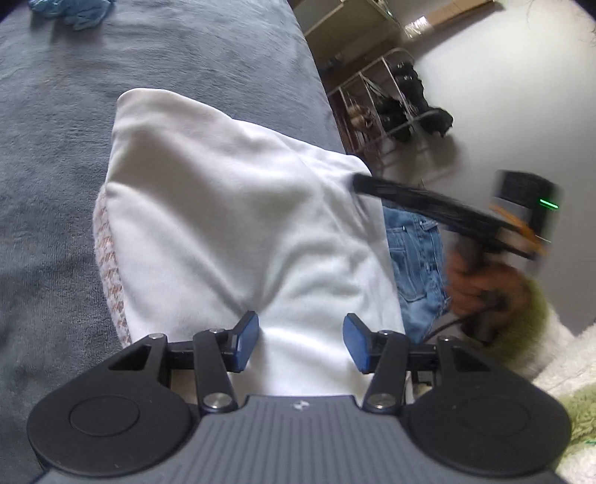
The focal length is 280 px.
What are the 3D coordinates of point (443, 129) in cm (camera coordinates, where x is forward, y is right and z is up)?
(112.3, 69.9, 61.7)

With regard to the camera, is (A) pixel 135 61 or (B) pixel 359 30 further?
(B) pixel 359 30

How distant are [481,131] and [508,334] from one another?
130.4 cm

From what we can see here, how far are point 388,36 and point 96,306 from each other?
179.3 centimetres

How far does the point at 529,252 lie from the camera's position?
155mm

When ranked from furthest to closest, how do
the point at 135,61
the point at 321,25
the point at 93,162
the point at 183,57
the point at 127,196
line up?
the point at 321,25 → the point at 183,57 → the point at 135,61 → the point at 93,162 → the point at 127,196

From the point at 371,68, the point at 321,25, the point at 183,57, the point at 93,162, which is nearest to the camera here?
the point at 93,162

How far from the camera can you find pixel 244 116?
399mm

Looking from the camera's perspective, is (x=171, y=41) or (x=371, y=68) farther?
(x=371, y=68)

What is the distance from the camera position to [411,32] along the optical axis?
1.110 meters

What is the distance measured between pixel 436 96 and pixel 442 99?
40mm

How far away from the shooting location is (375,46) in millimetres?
1257

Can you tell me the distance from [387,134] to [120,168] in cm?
135.7

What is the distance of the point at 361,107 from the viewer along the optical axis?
1.326 meters

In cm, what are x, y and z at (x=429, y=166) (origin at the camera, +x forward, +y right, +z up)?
(132.5, 69.7, 47.6)

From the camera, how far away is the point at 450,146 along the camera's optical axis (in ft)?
3.988

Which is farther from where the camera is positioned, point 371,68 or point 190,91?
point 371,68

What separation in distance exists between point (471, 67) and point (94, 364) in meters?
1.755

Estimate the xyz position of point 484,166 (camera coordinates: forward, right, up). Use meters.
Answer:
(1.104, 0.910, 0.438)

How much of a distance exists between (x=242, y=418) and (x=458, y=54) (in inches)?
68.34

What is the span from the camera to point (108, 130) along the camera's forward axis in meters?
0.251

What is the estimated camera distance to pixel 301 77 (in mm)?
542

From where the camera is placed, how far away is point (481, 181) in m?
1.130
